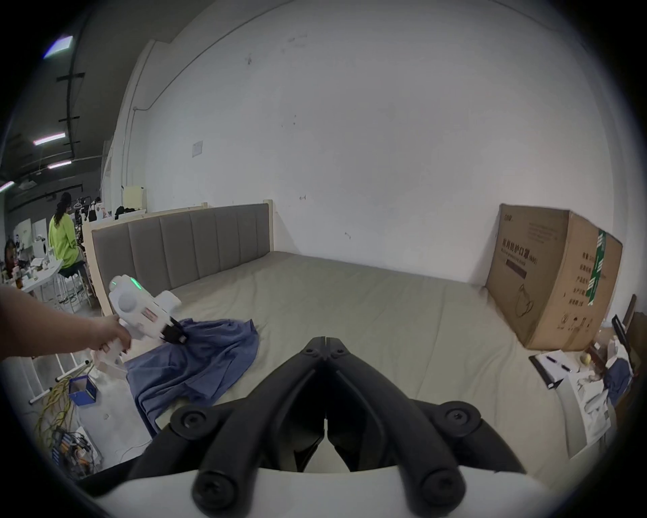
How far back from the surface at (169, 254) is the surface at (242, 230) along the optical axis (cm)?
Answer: roughly 42.6 cm
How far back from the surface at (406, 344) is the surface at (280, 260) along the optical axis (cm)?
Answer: roughly 71.2 cm
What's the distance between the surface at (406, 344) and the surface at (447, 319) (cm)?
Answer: roughly 24.8 cm
